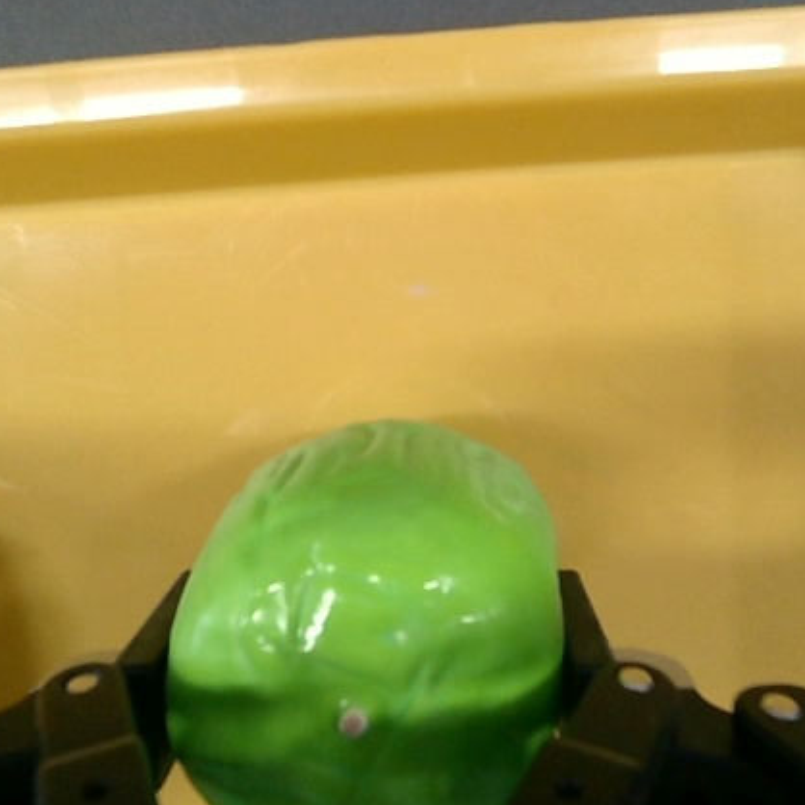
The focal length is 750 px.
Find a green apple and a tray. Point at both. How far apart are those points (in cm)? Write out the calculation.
Green apple: pixel (366, 640), depth ≈ 10.7 cm
Tray: pixel (692, 260), depth ≈ 17.5 cm
Offset across the image ≈ 9.6 cm
Depth offset = 17.5 − 10.7 = 6.8 cm
Straight-line distance = √(offset across the image² + depth offset²) = √(9.6² + 6.8²) = 11.8 cm
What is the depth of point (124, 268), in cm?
17.5
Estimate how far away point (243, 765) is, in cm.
10.9
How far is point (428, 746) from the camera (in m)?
0.107
